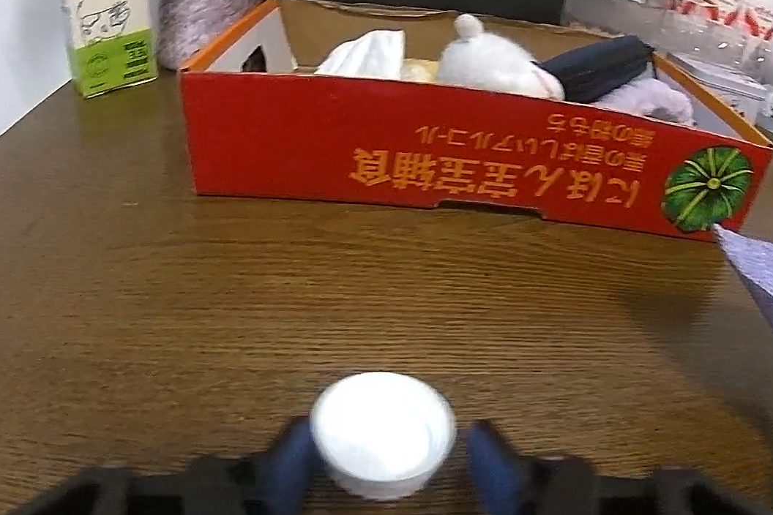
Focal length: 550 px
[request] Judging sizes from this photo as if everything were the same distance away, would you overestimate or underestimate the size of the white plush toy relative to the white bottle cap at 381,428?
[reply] underestimate
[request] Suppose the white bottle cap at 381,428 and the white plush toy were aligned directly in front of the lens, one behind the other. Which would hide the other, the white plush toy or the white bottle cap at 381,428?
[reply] the white bottle cap
